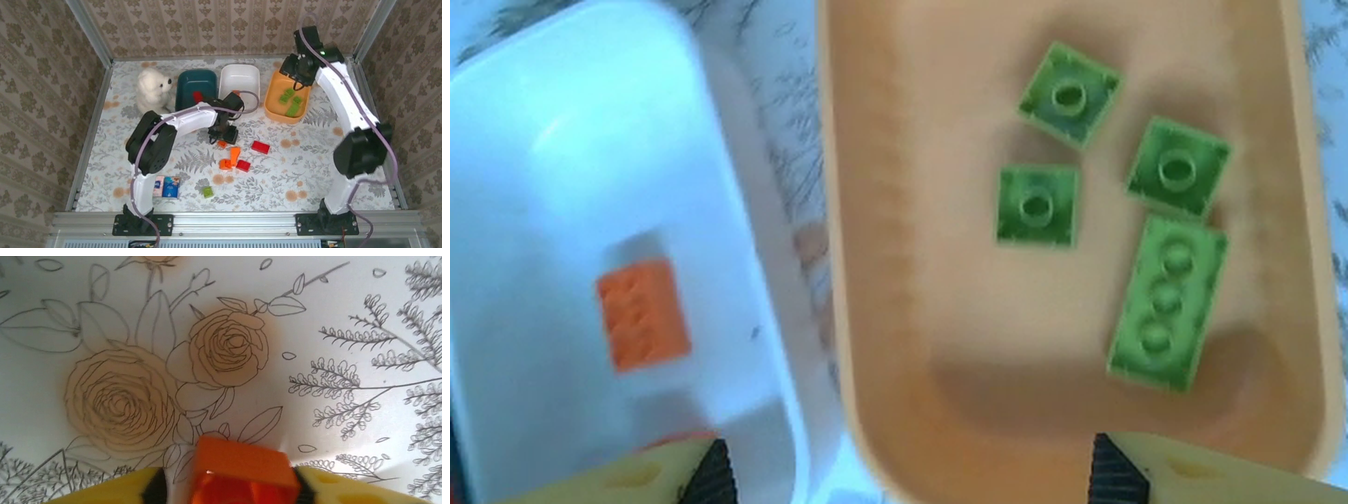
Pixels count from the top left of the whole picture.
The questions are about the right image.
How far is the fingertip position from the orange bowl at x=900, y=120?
That's about 24.1 cm.

